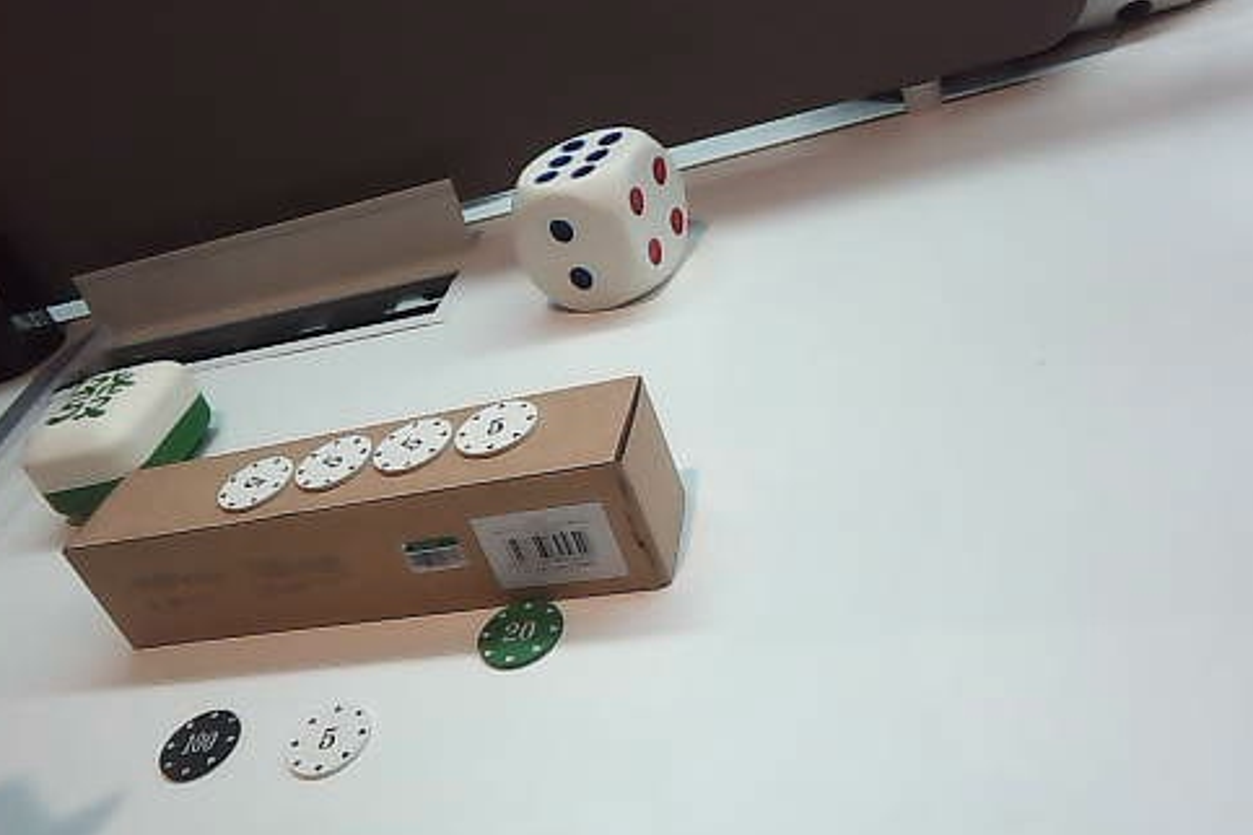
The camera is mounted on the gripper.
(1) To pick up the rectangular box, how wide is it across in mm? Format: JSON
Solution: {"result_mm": 91}
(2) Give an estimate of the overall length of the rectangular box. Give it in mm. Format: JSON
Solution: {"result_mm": 298}
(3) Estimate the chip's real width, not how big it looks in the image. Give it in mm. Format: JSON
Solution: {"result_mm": 39}
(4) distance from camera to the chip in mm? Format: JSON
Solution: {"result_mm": 503}
